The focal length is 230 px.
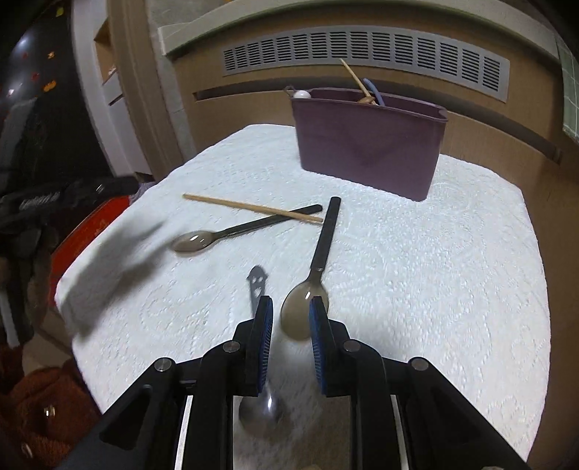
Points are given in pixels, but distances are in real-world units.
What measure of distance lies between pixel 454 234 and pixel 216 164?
0.36m

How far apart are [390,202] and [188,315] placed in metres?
0.23

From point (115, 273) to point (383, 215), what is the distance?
313 mm

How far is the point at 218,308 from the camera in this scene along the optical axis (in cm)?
16.9

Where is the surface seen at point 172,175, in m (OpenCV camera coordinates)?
(-0.208, -0.108, 0.358)

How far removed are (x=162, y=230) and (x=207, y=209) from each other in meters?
0.06

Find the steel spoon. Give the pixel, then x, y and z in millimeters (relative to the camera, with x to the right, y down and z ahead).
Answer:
(260,407), at (-18, 106, 109)

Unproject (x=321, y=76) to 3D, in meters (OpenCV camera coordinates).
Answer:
(0.058, -0.297, 0.345)

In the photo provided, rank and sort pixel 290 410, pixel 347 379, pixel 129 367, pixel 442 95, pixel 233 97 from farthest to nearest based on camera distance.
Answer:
1. pixel 233 97
2. pixel 442 95
3. pixel 129 367
4. pixel 290 410
5. pixel 347 379

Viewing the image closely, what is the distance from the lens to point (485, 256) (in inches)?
6.47

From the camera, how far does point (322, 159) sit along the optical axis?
0.912ft

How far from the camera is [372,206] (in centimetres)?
23.5

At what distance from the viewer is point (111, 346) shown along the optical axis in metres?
0.14

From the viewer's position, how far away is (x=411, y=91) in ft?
0.92

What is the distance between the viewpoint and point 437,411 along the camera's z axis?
40mm

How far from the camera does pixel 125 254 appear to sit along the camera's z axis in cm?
22.9

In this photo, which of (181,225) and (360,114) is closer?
(360,114)
